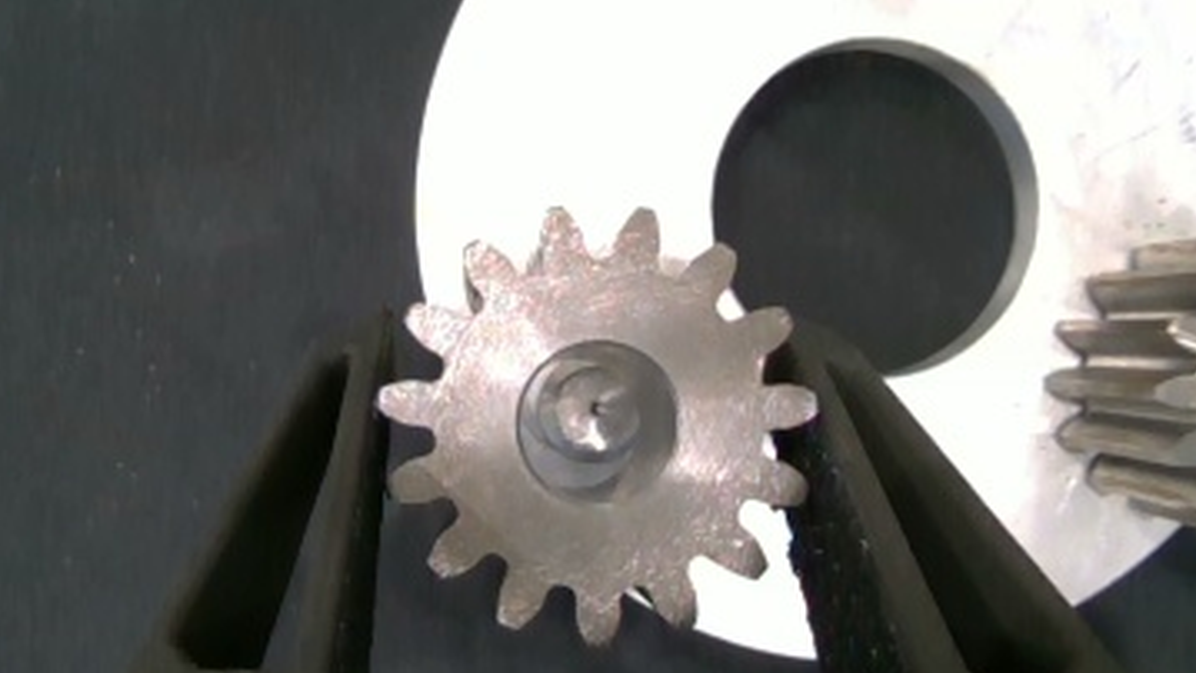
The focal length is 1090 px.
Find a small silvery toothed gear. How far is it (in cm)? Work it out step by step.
Position in the image: (601, 414)
Edge pixels: (393, 491), (761, 373)
Size in pixels = sqrt((761 - 393)^2 + (491 - 373)^2) = 386 px
True size: about 3.8 cm
Depth = focal length * true size / size in pixels = 1090 * 3.8 / 386 = 10.7 cm
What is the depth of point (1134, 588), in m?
0.18
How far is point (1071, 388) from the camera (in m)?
0.17
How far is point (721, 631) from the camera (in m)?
0.17
